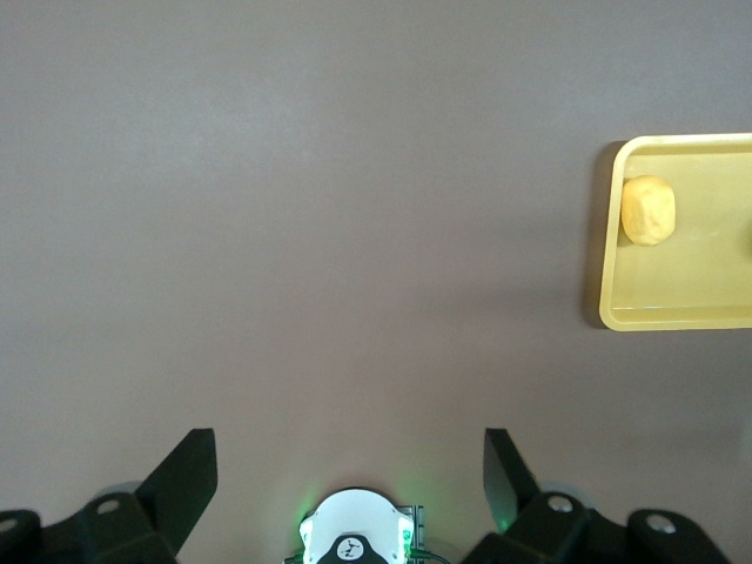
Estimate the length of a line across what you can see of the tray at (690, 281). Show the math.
Actual size ≈ 25.7 cm
Opposite edges: (675, 135), (675, 328)
Size in pixels = 328 - 135 = 193 px
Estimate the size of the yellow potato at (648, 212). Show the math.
Actual size ≈ 8.7 cm
Opposite edges: (648, 175), (648, 244)
Size in pixels = 244 - 175 = 69 px
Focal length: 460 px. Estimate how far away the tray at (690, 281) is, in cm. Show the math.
Distance from the camera = focal length × actual size / size in pixels = 460 × 25.7 / 193 = 61.3 cm
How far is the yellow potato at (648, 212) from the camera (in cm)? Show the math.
Distance from the camera = focal length × actual size / size in pixels = 460 × 8.7 / 69 = 58.0 cm
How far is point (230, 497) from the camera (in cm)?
71.7
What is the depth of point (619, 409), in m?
0.670
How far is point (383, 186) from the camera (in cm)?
60.0
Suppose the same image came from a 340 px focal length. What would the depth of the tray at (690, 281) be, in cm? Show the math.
Distance from the camera = focal length × actual size / size in pixels = 340 × 25.7 / 193 = 45.3 cm
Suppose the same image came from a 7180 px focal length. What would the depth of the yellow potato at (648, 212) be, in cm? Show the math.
Distance from the camera = focal length × actual size / size in pixels = 7180 × 8.7 / 69 = 905.3 cm
